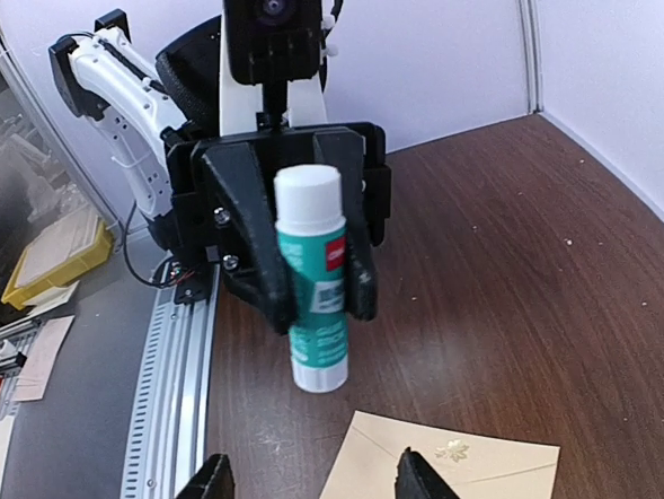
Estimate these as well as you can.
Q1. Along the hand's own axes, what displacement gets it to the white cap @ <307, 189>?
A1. 0.2 cm left; 6.7 cm up; 3.5 cm forward

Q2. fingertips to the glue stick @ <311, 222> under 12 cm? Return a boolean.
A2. True

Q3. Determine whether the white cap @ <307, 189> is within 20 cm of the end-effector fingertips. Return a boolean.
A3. True

